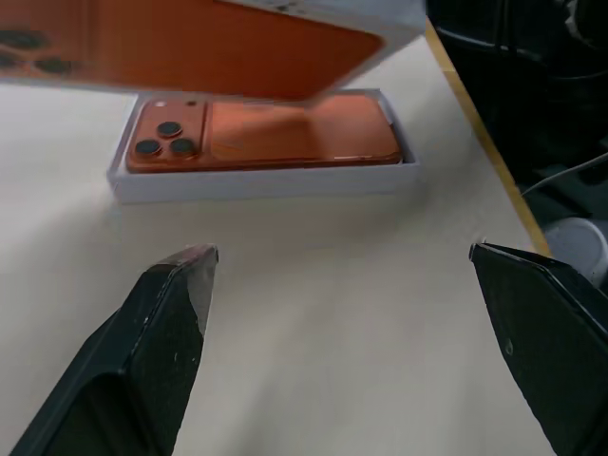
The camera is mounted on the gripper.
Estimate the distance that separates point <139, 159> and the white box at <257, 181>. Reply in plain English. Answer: The vector from point <139, 159> to the white box at <257, 181> has a length of 2.5 inches.
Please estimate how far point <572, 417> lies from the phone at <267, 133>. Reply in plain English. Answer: The real-world distance between point <572, 417> and the phone at <267, 133> is approximately 7.6 inches.
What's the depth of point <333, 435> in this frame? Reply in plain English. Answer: The distance from the camera to point <333, 435> comes out to 5.3 inches.
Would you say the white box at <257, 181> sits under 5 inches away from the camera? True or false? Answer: false
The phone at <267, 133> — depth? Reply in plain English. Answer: In this image, the depth of the phone at <267, 133> is roughly 8.7 inches.
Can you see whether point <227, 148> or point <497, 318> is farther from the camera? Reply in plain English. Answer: In terms of distance to the camera, between point <227, 148> and point <497, 318> the larger belongs to point <227, 148>.
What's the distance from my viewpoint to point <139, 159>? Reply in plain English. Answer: From where the picture was taken, point <139, 159> is about 7.8 inches away.
